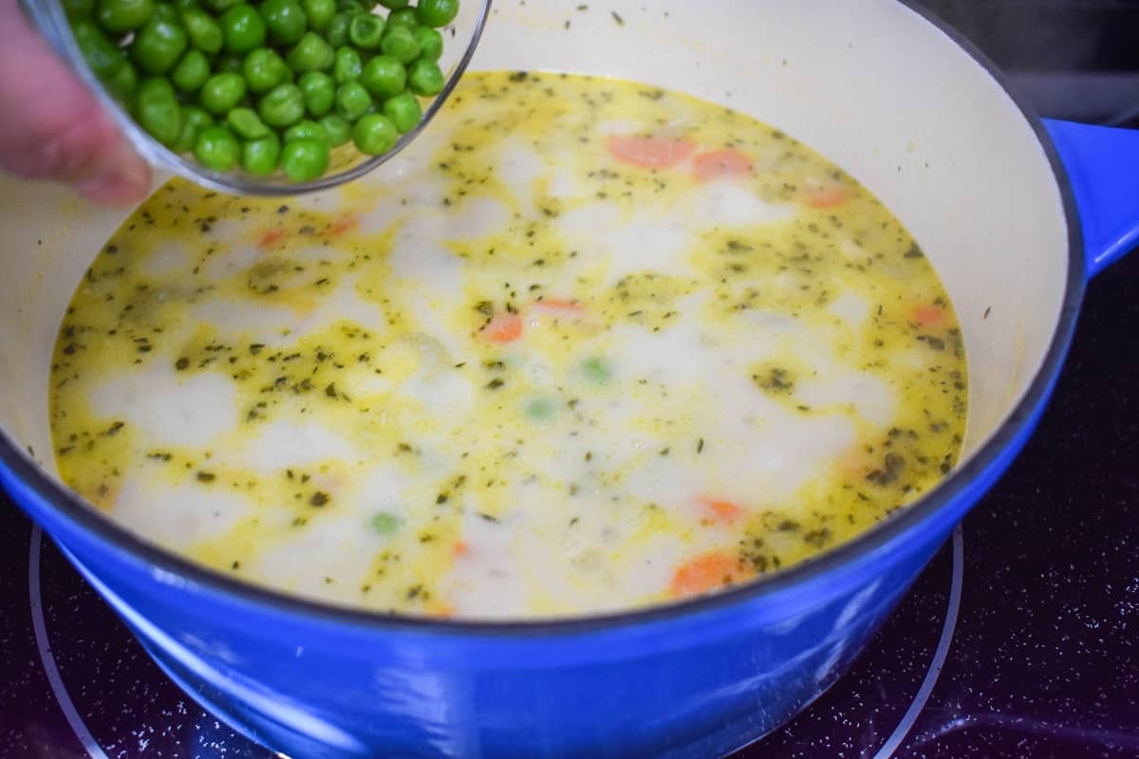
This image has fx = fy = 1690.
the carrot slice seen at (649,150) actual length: 0.025 metres
